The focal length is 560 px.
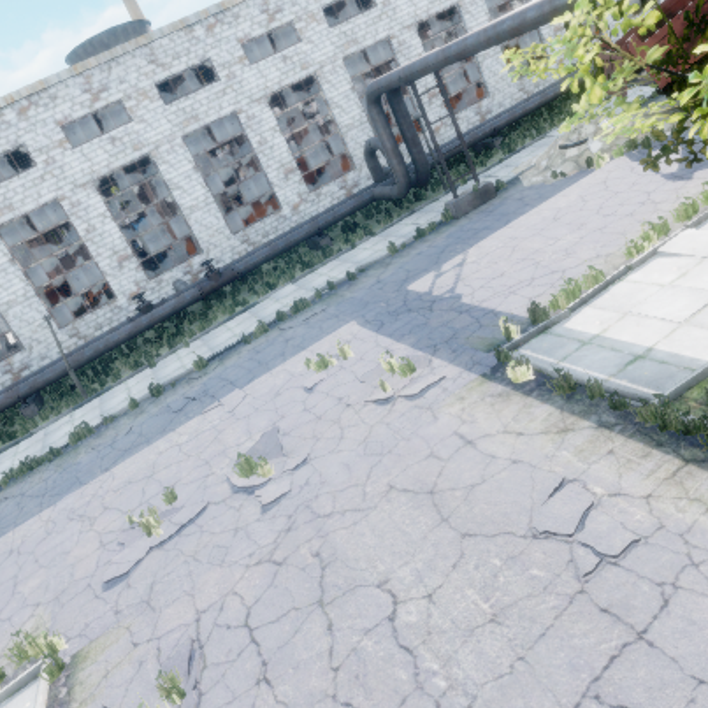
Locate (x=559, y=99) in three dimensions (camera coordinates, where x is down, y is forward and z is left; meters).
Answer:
(-13.56, 29.77, -10.70)

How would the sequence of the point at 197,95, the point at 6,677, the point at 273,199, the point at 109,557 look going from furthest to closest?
the point at 273,199, the point at 197,95, the point at 109,557, the point at 6,677

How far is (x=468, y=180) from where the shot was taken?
2358 centimetres

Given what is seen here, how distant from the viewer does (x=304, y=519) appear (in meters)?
9.11

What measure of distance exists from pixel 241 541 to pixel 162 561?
5.12ft

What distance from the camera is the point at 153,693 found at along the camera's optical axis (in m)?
7.35

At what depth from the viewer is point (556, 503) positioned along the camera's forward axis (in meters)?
7.45

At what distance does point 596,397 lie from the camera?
887 cm

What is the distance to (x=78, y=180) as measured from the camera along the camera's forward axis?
22.8 metres

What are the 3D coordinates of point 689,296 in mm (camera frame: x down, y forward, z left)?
(-1051, 10090, -5572)

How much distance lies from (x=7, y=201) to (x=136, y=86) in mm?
7427

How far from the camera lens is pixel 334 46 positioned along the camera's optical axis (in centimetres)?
2628

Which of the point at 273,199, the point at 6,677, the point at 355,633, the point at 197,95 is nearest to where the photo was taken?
the point at 355,633

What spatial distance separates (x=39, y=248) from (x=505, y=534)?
4011 cm

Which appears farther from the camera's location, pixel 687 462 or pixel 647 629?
pixel 687 462

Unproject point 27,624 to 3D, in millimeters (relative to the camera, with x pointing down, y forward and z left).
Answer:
(4602, 9601, 5646)

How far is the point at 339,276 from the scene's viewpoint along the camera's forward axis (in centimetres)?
1952

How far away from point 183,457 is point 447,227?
38.5 feet

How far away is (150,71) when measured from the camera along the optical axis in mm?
22982

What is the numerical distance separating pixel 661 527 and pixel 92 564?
361 inches

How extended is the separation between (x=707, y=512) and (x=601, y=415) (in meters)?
2.07

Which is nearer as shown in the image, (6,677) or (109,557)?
(6,677)

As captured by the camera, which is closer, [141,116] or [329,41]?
[141,116]
